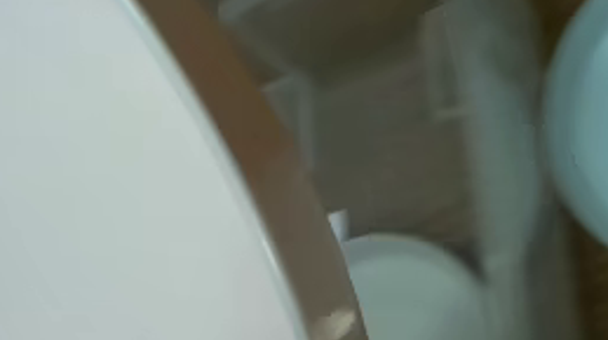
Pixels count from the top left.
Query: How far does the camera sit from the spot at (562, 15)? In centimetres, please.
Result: 43.4 centimetres.
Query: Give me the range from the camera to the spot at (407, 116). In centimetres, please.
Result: 48.7 centimetres.
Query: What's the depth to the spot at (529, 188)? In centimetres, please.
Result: 41.2 centimetres.
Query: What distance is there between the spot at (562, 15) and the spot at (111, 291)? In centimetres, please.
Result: 37.0 centimetres.
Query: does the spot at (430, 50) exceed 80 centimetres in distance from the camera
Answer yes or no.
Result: No.
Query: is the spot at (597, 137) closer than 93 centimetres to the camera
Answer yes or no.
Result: Yes.
